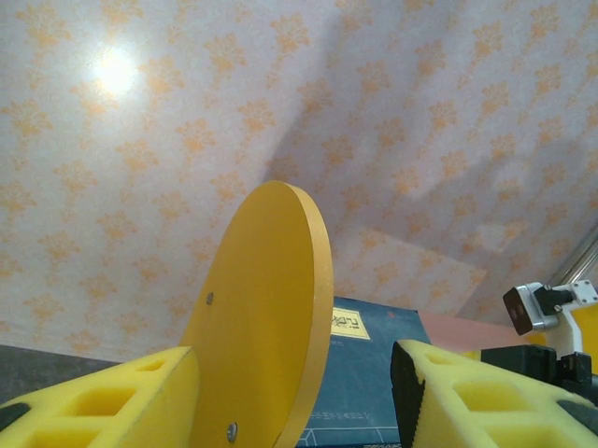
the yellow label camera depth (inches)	12.2
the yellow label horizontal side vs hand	right
